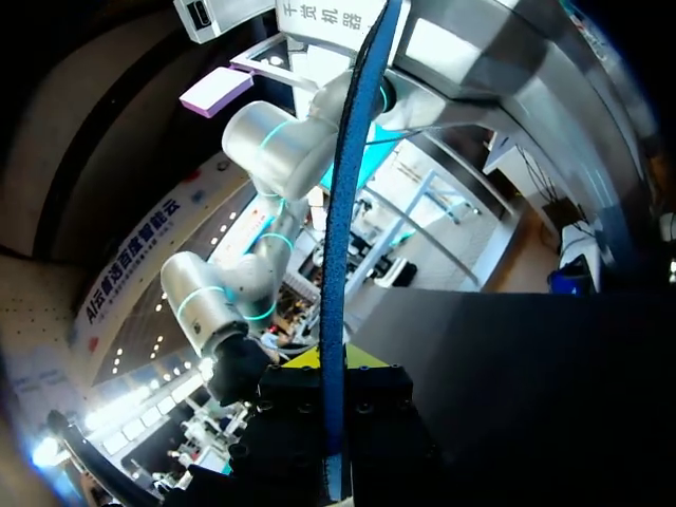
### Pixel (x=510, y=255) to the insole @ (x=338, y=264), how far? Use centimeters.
The distance is about 177.9 centimeters.

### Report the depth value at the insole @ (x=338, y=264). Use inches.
2.6 inches from the camera.

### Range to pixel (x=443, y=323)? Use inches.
Its depth is about 17.3 inches.

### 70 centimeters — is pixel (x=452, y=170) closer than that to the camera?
No

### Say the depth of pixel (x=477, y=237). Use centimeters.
Maybe 193.5 centimeters.

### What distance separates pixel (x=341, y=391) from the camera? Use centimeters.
Around 6.6 centimeters.

